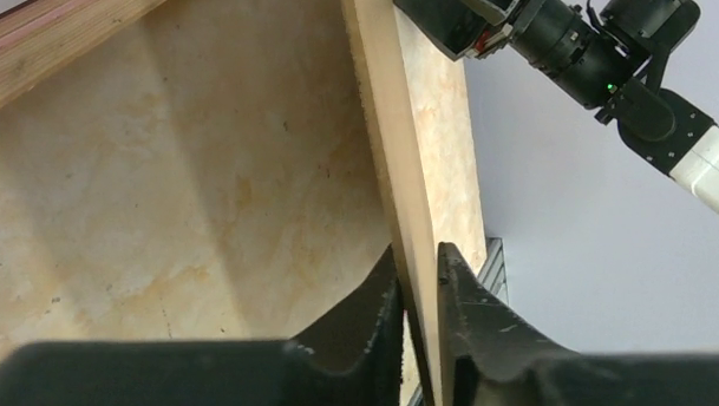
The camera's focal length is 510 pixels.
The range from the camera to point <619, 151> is 26in.
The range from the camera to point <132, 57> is 10in.
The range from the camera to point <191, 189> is 11in.
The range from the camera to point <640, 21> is 15in.
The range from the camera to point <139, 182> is 10in.
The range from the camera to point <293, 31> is 13in.
